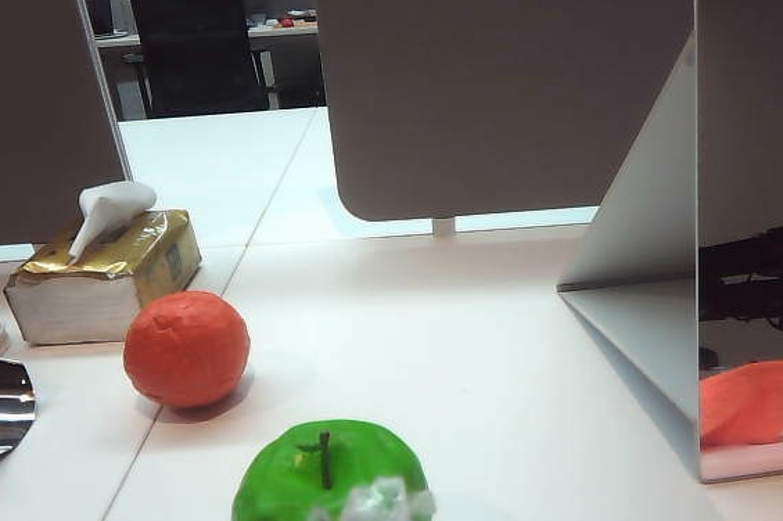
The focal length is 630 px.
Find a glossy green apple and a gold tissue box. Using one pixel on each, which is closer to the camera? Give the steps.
Glossy green apple: at (318, 496), depth ≈ 23.6 cm
Gold tissue box: at (101, 283), depth ≈ 46.3 cm
Depths: 23.6 < 46.3
Answer: glossy green apple
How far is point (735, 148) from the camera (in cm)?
28.2
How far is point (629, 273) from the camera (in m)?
0.474
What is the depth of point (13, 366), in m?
0.419
